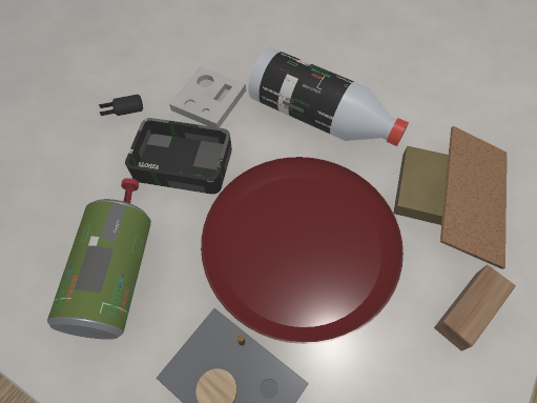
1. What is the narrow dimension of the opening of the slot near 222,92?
11 mm
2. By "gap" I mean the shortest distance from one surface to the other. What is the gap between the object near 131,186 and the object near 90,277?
20 mm
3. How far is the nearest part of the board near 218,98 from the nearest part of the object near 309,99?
20 mm
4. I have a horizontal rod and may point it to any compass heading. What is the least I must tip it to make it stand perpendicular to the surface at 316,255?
90 degrees
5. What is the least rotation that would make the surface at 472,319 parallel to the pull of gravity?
90 degrees
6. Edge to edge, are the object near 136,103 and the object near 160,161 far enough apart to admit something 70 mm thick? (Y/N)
N
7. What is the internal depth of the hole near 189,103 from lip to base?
3 mm
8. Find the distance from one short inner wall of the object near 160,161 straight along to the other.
100 mm
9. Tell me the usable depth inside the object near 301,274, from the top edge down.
15 mm
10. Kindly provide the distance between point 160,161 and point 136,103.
89 mm
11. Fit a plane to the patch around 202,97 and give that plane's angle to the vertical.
90 degrees
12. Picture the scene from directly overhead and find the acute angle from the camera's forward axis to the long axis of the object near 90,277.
6 degrees
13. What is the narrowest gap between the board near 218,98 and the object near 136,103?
35 mm
